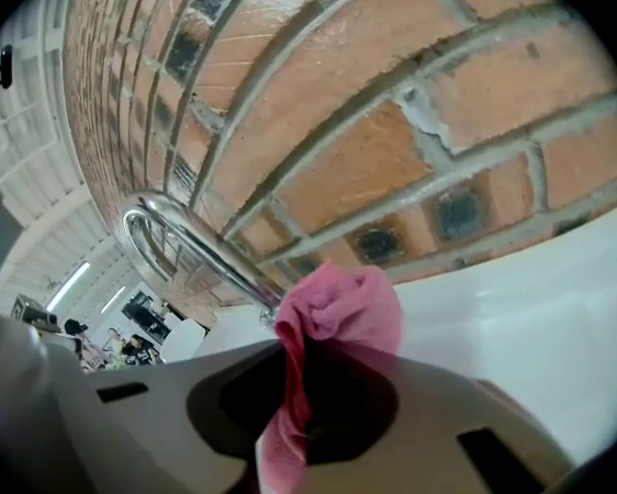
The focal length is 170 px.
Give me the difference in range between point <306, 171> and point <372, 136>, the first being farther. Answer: ~3.0cm
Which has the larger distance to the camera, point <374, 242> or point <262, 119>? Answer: point <374, 242>
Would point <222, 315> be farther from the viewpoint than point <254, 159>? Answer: yes
